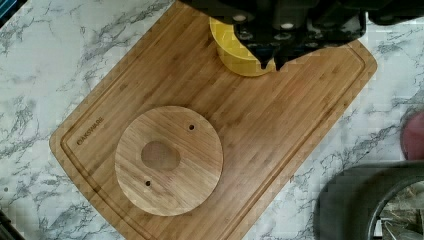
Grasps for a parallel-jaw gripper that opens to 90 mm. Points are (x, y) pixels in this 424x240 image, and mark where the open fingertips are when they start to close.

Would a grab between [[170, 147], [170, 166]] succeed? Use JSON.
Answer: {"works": false, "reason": "too_narrow"}

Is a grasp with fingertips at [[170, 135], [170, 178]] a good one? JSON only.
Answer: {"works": true}

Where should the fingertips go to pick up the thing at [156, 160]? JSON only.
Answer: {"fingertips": [[154, 178], [168, 136]]}

